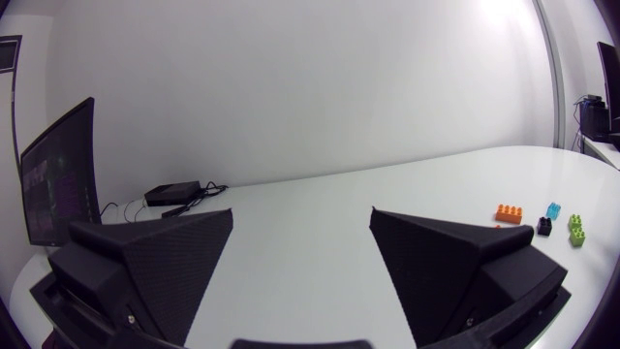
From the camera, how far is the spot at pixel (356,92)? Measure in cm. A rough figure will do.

72 centimeters

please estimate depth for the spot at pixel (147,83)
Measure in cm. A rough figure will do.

77 centimeters

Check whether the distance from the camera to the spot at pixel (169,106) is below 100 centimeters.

yes

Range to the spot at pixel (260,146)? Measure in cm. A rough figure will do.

80 centimeters

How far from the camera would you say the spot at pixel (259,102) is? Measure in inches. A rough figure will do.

30 inches

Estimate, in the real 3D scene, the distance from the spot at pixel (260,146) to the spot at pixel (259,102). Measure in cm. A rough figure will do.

16 centimeters

